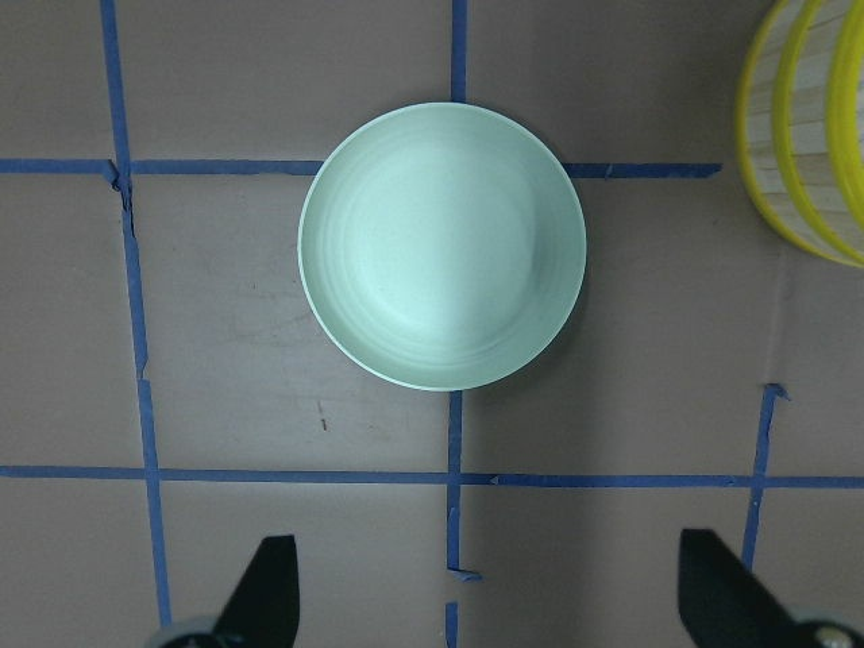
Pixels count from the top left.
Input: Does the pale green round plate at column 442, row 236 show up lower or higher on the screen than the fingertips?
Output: Higher
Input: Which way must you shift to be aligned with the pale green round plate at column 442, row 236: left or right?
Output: Left
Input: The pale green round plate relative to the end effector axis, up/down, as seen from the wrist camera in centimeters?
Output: Up by 8.8 centimetres
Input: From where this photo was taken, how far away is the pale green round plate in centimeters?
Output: Approximately 45.3 centimetres
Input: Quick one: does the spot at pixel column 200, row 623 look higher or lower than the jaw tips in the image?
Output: Lower
